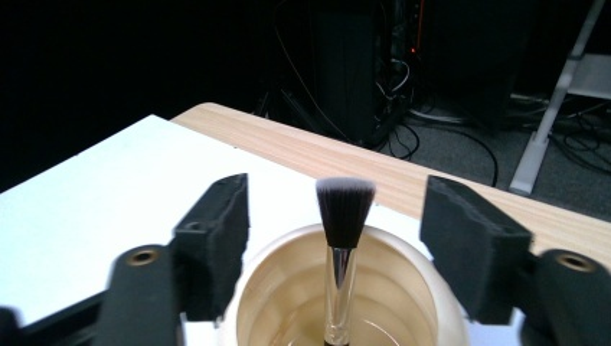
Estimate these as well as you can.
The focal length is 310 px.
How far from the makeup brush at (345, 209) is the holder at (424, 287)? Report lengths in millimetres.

Approximately 50 mm

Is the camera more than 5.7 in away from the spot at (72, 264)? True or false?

True

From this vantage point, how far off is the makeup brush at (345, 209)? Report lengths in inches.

Approximately 4.6 in

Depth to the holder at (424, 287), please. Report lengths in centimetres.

Approximately 12.9 cm

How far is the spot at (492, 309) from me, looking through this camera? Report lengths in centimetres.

Approximately 7.3 cm

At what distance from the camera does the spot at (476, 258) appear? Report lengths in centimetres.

Approximately 7.4 cm

